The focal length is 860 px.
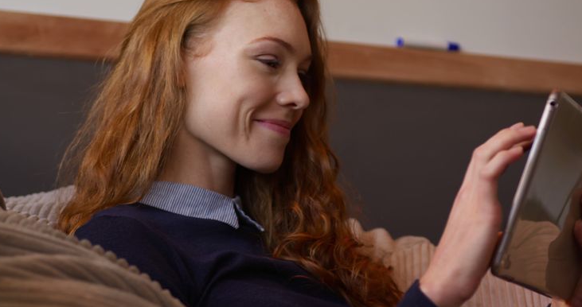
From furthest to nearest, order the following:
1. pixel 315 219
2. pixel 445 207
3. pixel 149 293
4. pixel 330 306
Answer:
1. pixel 445 207
2. pixel 315 219
3. pixel 330 306
4. pixel 149 293

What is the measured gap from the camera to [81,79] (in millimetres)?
1649

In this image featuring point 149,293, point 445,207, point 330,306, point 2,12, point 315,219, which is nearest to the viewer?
point 149,293

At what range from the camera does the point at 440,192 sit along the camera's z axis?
6.17 ft

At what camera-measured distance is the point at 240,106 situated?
3.78ft

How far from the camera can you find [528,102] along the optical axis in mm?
1930

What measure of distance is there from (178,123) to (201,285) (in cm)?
26

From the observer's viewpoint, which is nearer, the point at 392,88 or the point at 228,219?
the point at 228,219

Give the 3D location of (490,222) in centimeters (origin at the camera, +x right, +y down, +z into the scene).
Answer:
(18, 6, 78)

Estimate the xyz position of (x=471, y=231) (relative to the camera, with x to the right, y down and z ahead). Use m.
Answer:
(0.17, 0.07, 0.78)

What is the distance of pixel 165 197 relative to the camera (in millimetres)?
1153

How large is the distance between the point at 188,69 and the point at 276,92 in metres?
0.13

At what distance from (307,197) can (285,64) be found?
0.23 metres

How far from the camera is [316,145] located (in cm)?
135

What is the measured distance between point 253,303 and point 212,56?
37 centimetres

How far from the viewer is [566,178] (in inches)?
33.4

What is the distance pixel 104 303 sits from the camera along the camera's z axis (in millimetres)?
629

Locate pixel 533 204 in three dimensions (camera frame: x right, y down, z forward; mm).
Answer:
(226, 48, 795)

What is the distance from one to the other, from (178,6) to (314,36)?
8.7 inches

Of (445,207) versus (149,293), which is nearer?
(149,293)

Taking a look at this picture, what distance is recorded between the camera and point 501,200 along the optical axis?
1.92 metres

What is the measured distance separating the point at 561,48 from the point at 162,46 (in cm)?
111

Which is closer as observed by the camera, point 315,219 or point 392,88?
point 315,219
